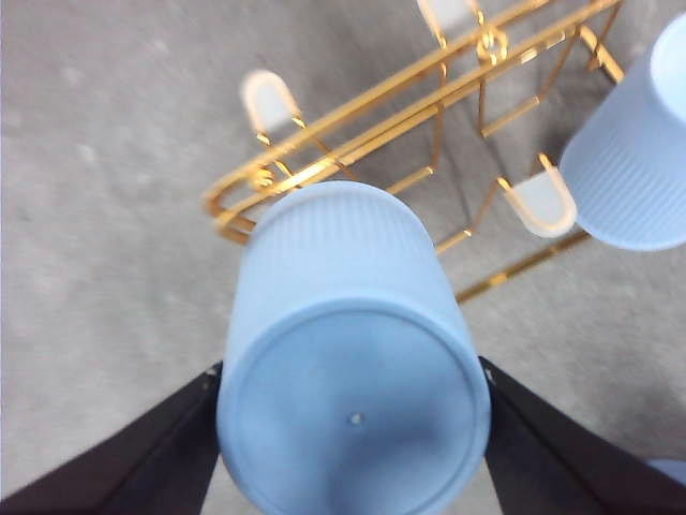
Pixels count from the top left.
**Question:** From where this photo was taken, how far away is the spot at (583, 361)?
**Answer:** 30.7 cm.

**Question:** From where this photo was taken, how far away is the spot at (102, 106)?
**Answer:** 39.9 cm.

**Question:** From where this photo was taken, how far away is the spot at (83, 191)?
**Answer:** 39.5 cm.

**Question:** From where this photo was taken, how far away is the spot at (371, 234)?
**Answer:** 12.2 cm.

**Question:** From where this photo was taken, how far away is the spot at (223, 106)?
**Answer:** 37.6 cm.

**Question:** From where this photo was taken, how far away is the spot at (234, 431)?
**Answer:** 9.9 cm.

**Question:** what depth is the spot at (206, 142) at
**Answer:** 37.6 cm.

